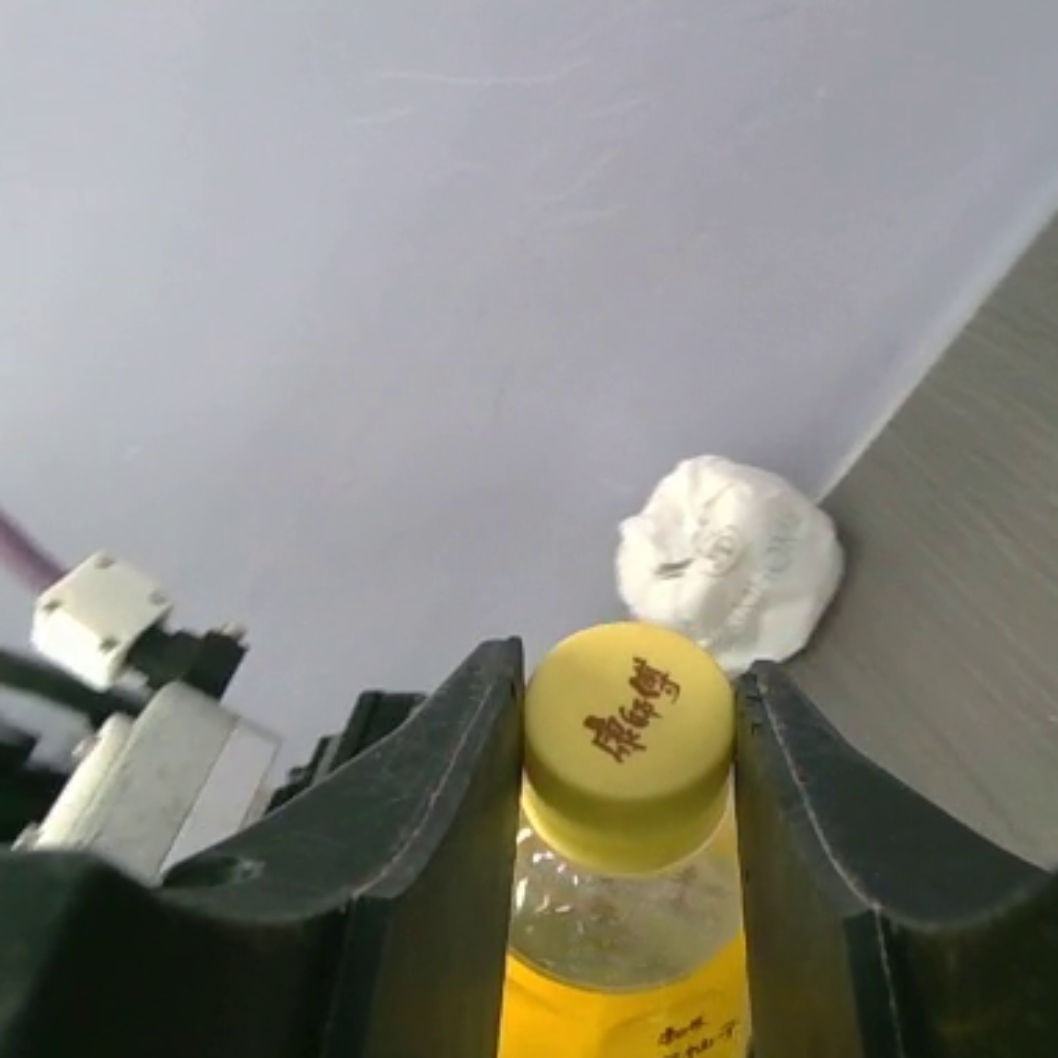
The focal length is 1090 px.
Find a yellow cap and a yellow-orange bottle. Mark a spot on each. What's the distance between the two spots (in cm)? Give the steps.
Yellow cap: at (625, 705), depth ≈ 14.0 cm
Yellow-orange bottle: at (625, 1026), depth ≈ 18.3 cm
Offset in the image plane ≈ 6.1 cm
Depth offset = 18.3 - 14.0 = 4.3 cm
Straight-line distance = √(offset in the image plane² + depth offset²) = √(6.1² + 4.3²) = 7.5 cm
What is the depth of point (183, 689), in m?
0.198
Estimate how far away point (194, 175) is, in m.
0.630
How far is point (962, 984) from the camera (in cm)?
4.6
